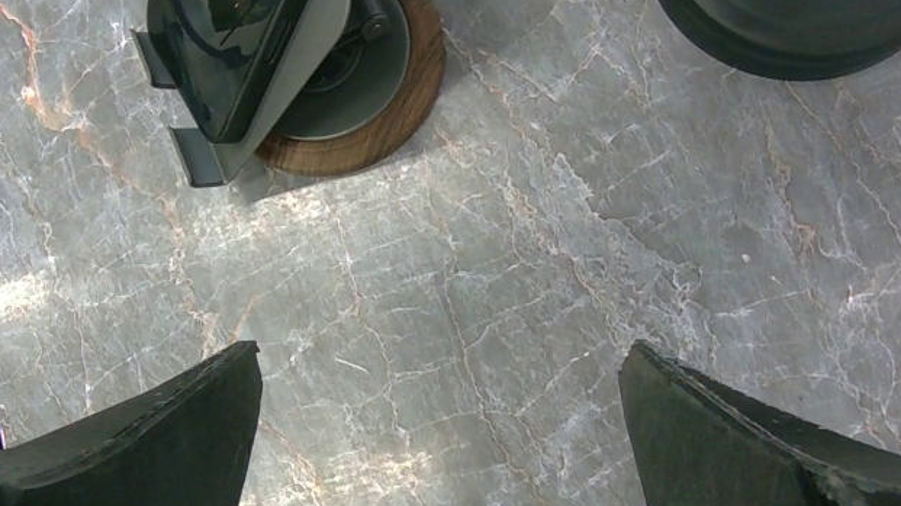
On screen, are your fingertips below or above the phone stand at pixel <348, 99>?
Below
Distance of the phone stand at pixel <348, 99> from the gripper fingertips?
Approximately 126 millimeters
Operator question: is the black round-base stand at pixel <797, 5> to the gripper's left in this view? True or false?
False
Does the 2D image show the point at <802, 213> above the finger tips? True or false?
True
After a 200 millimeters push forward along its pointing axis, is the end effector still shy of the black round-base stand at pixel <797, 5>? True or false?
False
